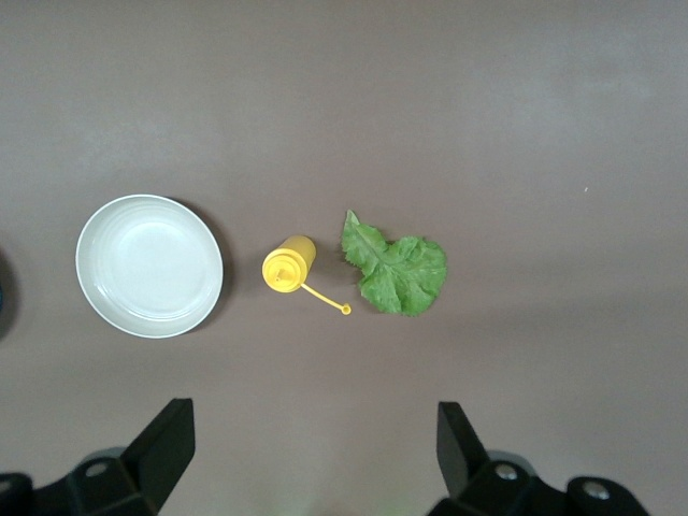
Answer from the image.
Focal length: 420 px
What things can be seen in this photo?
There is a white plate, a small yellow squeeze bottle, a green lettuce leaf, two black gripper fingers and part of a dark object at the left edge.
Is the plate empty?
Yes, there is nothing on the plate.
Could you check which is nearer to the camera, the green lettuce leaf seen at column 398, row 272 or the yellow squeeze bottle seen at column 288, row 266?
The yellow squeeze bottle is the nearer one.
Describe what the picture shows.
A robot gripper's camera looks down at a plain grayish surface where a round white plate, a small yellow bottle and a green leaf lie roughly in a row.
